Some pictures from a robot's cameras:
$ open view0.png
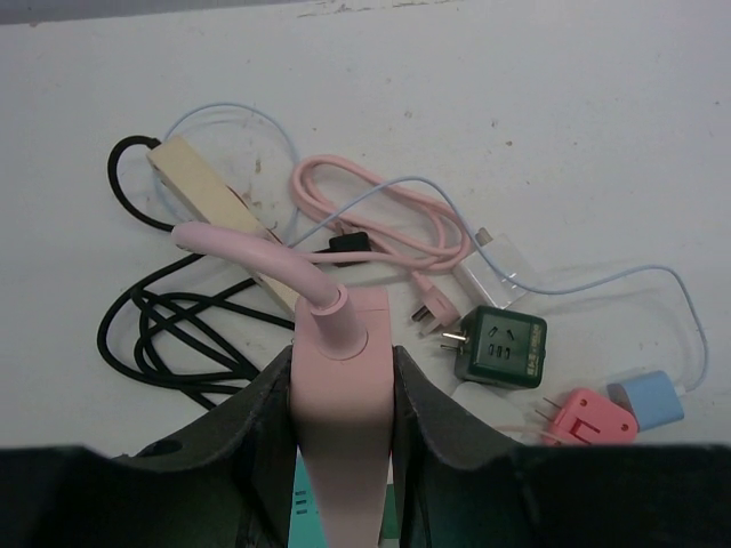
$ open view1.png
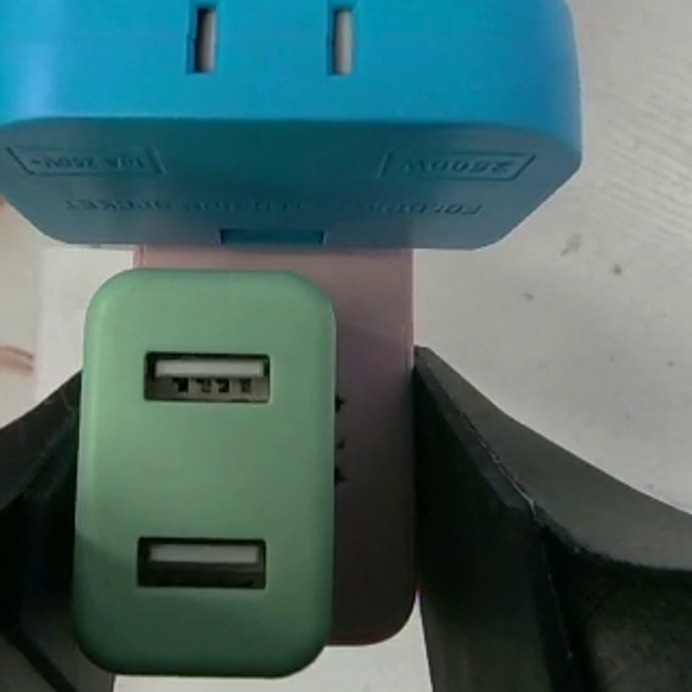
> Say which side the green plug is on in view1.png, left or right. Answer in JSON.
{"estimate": "left"}
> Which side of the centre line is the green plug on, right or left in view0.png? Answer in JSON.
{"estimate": "right"}
